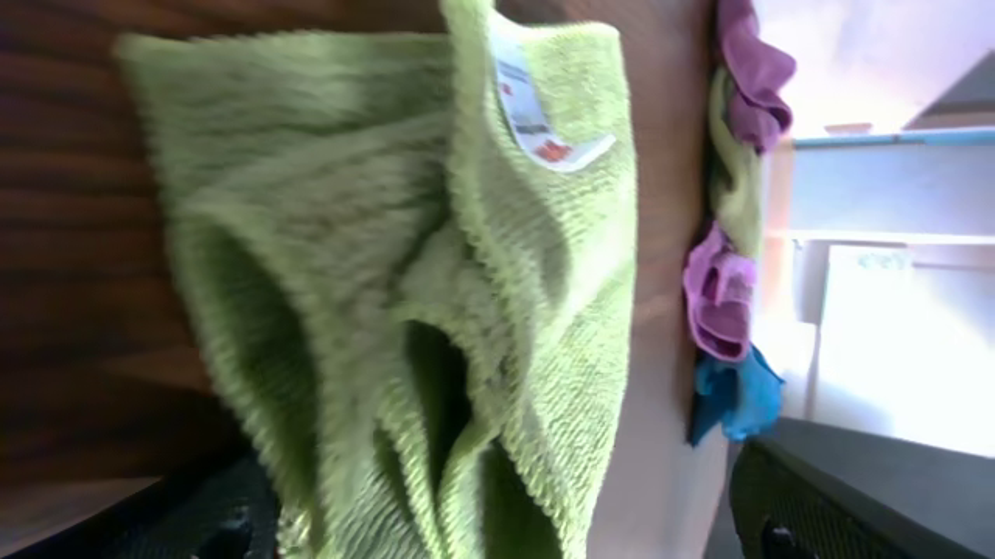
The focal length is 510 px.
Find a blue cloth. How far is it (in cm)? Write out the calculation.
Pixel: (737, 387)
Edges: (696, 398), (779, 390)
Span in the image = sqrt((779 - 696)^2 + (398 - 390)^2) = 83 px
Real span: about 8.0 cm
Distance from the camera = focal length * real span / span in the image = 510 * 8.0 / 83 = 49.2 cm
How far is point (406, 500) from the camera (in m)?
0.086
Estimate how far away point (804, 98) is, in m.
1.227
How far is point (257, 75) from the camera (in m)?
0.087
